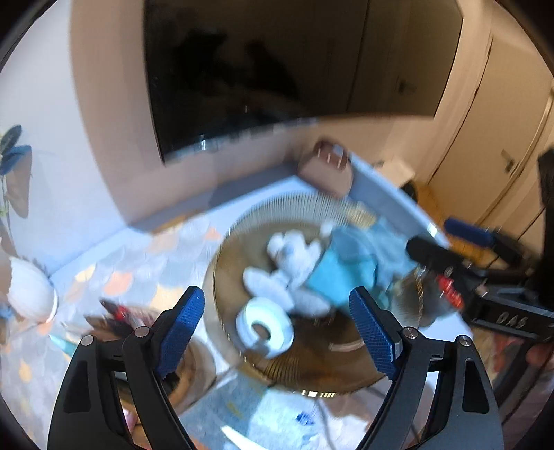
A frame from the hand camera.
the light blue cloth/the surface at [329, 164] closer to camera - the light blue cloth
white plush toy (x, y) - [291, 267]
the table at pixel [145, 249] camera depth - 300 mm
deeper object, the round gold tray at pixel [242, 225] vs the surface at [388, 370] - the round gold tray at pixel [242, 225]
